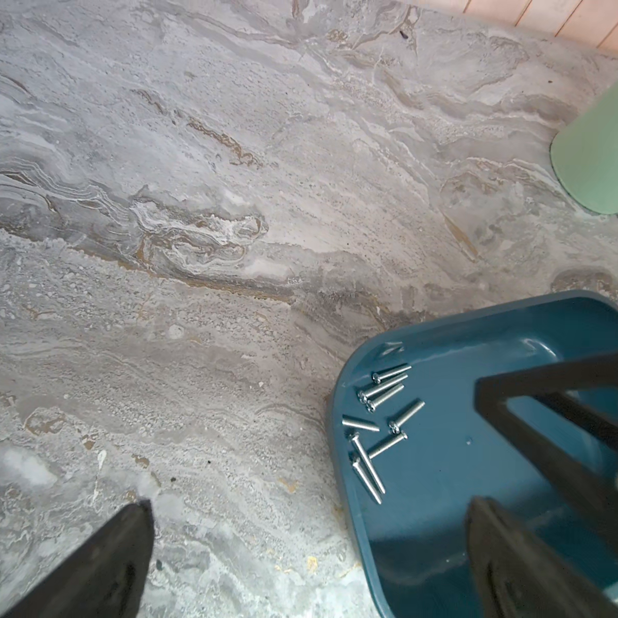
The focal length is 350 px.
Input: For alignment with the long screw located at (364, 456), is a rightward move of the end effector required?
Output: yes
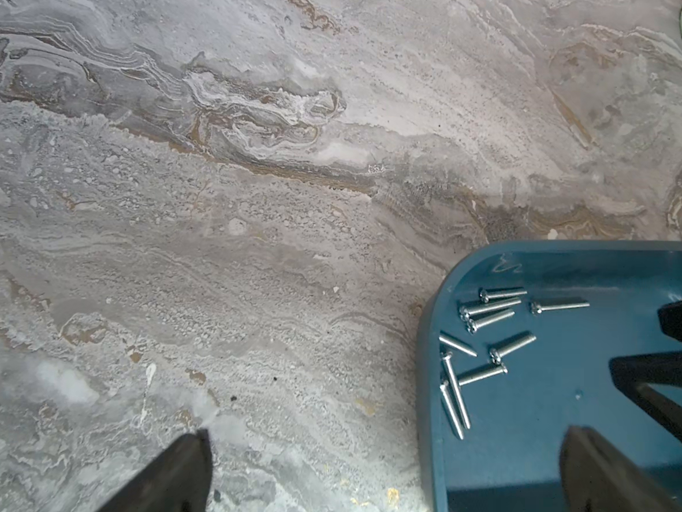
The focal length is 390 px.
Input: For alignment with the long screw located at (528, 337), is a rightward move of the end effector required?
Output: yes
